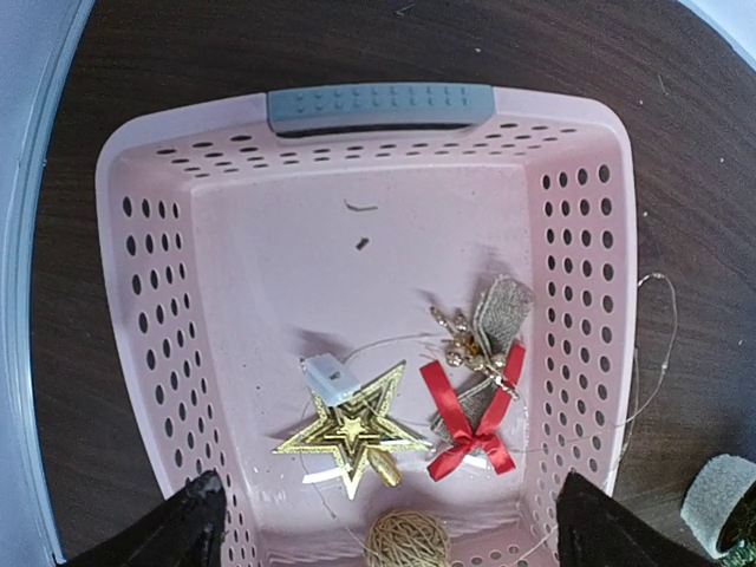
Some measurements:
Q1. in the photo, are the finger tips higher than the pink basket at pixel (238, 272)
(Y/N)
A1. N.

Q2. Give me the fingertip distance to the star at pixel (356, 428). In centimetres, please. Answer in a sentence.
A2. The gap between the jaw tips and the star at pixel (356, 428) is about 13.4 cm.

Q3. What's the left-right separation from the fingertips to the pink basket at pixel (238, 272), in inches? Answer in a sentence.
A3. The TCP must translate sideways to align with the pink basket at pixel (238, 272), by 3.2 in left.

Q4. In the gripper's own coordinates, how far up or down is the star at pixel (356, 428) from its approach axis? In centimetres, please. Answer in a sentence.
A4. In the gripper's own frame, the vertical correction needed to align with the star at pixel (356, 428) is 7.6 cm down.

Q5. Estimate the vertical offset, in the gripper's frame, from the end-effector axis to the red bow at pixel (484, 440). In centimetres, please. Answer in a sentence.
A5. The gripper's vertical error to the red bow at pixel (484, 440), expressed in its own frame, is 8.8 cm down.

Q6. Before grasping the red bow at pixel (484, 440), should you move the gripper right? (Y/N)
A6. Y

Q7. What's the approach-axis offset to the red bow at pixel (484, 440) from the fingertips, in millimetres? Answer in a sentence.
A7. The approach depth from the fingertips to the red bow at pixel (484, 440) is about 109 mm.

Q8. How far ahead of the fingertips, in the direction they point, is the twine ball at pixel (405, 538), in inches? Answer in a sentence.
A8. Projected onto the approach axis, the distance from the fingertips to the twine ball at pixel (405, 538) comes to 2.6 in.

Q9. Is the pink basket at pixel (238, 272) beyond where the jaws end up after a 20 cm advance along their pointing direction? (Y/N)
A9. N

